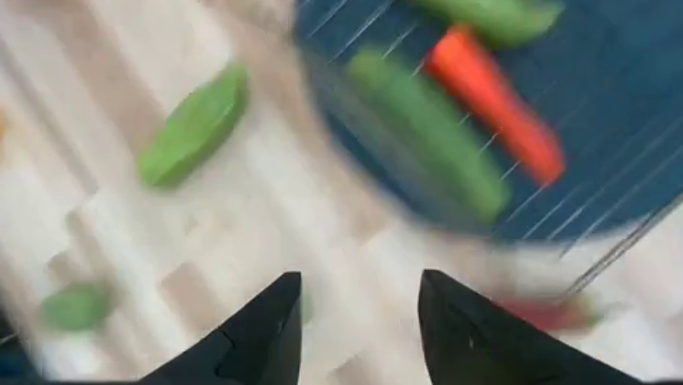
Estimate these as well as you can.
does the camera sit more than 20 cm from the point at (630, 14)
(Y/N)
Y
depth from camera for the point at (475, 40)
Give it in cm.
38.0 cm
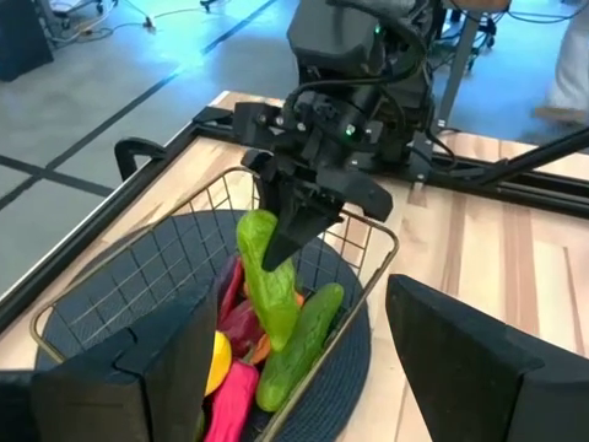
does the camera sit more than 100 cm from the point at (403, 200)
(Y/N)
N
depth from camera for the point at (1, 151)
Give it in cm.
218.3 cm
